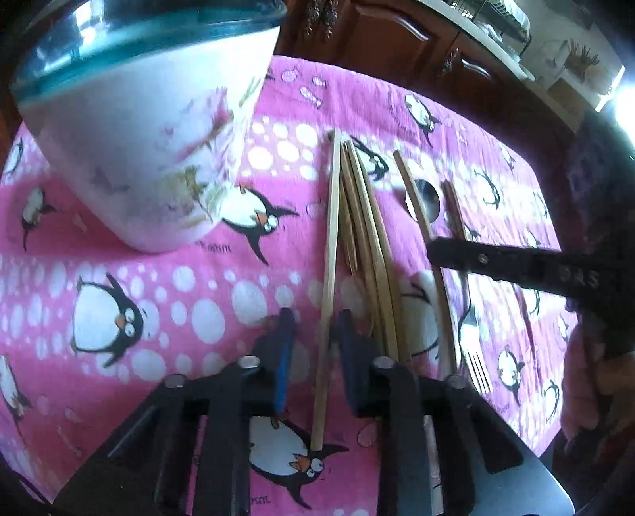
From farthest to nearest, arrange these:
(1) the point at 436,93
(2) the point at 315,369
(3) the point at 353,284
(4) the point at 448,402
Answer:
1. (1) the point at 436,93
2. (3) the point at 353,284
3. (2) the point at 315,369
4. (4) the point at 448,402

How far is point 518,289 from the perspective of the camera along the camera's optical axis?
19.1 centimetres

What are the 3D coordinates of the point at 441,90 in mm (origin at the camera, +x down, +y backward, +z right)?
(-568, -592, 430)

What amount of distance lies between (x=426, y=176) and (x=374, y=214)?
104 mm

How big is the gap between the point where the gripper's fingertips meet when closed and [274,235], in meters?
0.055

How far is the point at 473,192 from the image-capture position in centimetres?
23.5

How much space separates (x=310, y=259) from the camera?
14.1 centimetres

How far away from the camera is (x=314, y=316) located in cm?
12.7

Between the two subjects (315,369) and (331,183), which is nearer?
(315,369)

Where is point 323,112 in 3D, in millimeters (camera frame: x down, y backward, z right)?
(-133, -192, 9)

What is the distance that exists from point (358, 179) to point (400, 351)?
12.4 centimetres

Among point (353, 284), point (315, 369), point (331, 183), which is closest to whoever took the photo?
point (315, 369)

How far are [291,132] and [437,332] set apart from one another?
0.622ft

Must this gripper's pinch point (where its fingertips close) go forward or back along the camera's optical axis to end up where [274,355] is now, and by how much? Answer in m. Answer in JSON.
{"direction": "back", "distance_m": 0.047}

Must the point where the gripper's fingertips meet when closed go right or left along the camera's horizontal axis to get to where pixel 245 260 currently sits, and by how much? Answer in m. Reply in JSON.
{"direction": "left", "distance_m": 0.037}

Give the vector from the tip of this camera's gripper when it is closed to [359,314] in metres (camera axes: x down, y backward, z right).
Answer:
(-0.004, -0.003, 0.026)

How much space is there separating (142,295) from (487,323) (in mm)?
240

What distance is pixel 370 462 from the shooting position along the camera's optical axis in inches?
3.70

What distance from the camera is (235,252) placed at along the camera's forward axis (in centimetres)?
13.1

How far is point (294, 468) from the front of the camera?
85 mm

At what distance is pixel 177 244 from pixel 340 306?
0.096 m

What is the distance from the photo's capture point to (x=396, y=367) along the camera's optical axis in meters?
0.077

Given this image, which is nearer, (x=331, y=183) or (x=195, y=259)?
(x=195, y=259)

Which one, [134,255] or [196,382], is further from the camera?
[134,255]

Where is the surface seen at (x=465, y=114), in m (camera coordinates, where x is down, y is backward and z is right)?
(-0.553, -0.674, 0.576)

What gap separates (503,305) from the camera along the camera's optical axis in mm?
173
